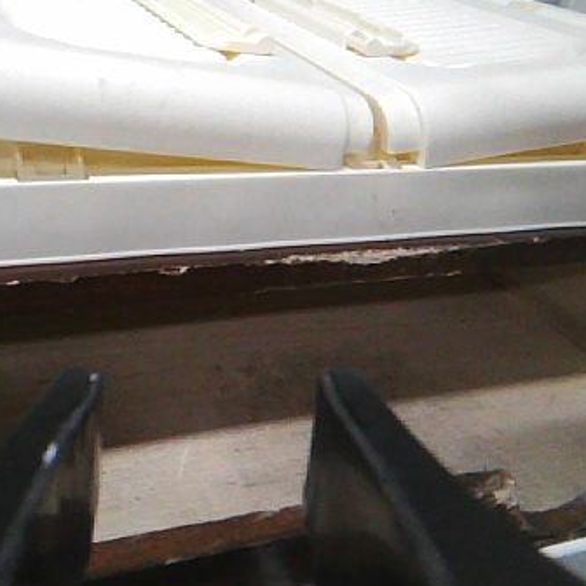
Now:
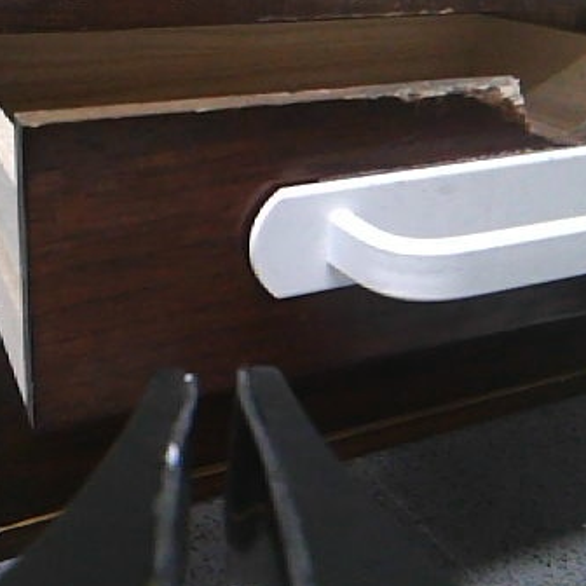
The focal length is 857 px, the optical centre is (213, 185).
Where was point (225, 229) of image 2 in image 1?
out of view
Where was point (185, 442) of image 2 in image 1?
on the gripper
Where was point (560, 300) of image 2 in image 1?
out of view
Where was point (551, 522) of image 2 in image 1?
out of view
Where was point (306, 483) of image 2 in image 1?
on the gripper
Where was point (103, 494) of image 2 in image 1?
on the gripper
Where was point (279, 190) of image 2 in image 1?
out of view
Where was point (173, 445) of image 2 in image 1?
on the gripper
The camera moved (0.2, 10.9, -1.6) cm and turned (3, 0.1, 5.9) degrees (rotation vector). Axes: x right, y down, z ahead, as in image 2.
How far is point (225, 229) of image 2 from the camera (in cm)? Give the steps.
In image 1: out of view, so can't triangulate
Depth ≈ 20.9 cm
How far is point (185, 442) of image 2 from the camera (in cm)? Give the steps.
In image 1: it moves with the camera, so can't triangulate
Depth ≈ 9.0 cm
